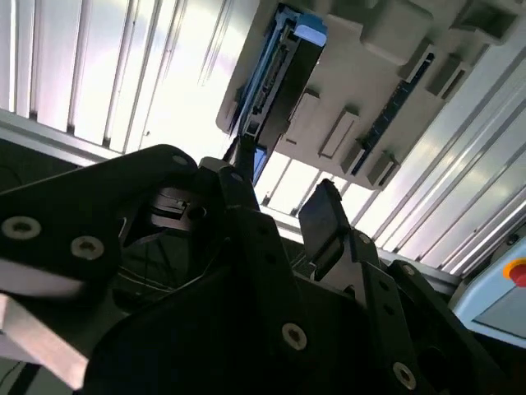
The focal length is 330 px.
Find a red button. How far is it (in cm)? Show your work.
Pixel: (518, 273)
Edge pixels: (517, 265), (517, 285)
Span in the image = 285 - 265 = 20 px
Real span ~ 2.5 cm
Distance = focal length * real span / span in the image = 330 * 2.5 / 20 = 41.2 cm
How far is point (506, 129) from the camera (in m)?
0.359
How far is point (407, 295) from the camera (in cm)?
10.6
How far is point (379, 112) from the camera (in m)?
0.341
